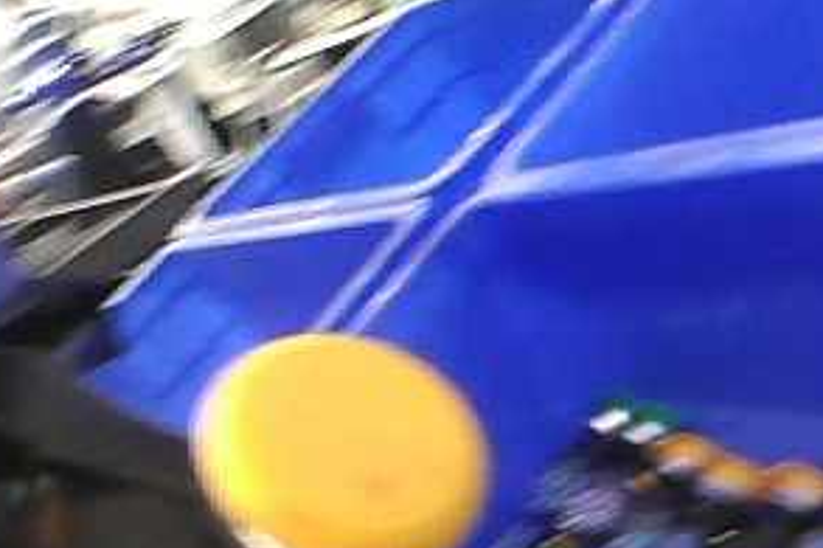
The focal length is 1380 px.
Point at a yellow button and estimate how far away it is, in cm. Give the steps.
Position in the image: (338, 451)
Edge pixels: (214, 385), (475, 516)
Size in pixels = sqrt((475 - 214)^2 + (516 - 385)^2) = 292 px
Real size ≈ 3.8 cm
Distance = focal length * real size / size in pixels = 1380 * 3.8 / 292 = 18.0 cm
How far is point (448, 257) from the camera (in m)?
0.736
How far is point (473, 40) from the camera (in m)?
1.226
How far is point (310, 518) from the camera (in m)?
0.167
